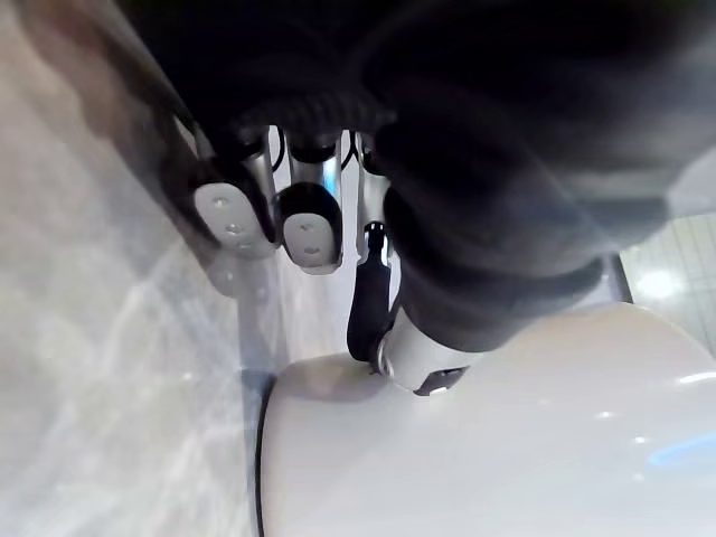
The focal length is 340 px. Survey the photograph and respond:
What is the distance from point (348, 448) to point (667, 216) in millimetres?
113

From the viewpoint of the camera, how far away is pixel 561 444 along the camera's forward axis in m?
0.12

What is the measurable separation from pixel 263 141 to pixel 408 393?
0.322ft

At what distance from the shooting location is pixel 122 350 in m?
0.07

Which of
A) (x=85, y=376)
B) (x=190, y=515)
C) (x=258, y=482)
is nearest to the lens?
(x=85, y=376)

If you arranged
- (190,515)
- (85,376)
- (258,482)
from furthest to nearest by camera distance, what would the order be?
(258,482)
(190,515)
(85,376)

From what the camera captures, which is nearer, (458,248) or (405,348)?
(458,248)

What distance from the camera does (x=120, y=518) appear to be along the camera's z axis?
0.207 feet

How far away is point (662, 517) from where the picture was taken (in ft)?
0.35

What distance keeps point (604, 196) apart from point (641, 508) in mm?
112

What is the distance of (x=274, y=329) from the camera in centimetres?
15.4

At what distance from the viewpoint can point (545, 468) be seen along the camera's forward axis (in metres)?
0.12

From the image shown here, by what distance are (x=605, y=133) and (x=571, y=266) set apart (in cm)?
3.0

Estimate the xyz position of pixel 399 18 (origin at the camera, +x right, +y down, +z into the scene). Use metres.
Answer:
(0.005, -0.037, 0.048)

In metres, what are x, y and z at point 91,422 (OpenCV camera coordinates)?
(-0.048, 0.024, 0.059)

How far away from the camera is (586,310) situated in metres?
0.14

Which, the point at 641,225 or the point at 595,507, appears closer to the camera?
the point at 641,225

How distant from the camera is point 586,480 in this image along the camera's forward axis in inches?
4.47

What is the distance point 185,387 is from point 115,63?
7.8 centimetres

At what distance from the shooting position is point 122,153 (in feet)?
0.24

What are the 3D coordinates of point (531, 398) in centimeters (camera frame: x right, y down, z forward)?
(5.9, 4.3, 12.3)

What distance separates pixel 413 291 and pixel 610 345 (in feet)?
0.32
